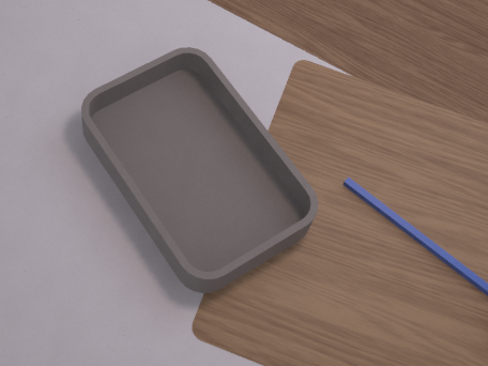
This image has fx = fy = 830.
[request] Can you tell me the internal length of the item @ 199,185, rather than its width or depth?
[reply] About 0.274 m
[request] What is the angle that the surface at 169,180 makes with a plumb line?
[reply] About 90°
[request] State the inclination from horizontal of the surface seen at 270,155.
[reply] About 88°
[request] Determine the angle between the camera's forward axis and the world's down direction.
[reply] About 27°
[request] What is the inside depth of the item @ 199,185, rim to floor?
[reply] About 0.038 m
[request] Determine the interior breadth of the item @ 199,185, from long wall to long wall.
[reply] About 0.171 m
